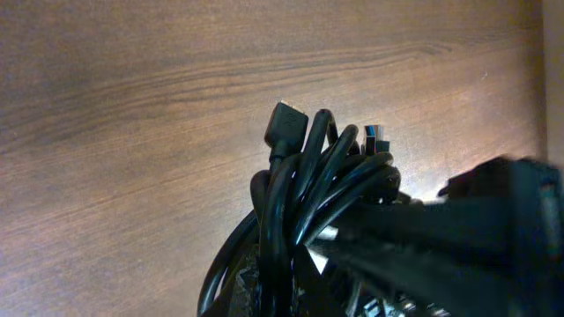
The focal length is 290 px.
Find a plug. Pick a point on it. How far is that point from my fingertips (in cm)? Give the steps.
Where the fingertips would meet: at (279, 260), depth ≈ 9.5 cm
Plug: at (285, 136), depth ≈ 10.6 cm
Ahead = object depth - fingertip depth = 10.6 - 9.5 = 1.1 cm
Right of the fingertips ≈ 0.2 cm
Down from the fingertips ≈ -4.2 cm
Distance = √(ahead² + right² + down²) = √(1.1² + 0.2² + (-4.2)²) = 4.3 cm
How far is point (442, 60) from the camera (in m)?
0.48
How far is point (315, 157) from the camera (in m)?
0.10
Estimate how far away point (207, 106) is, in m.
0.30
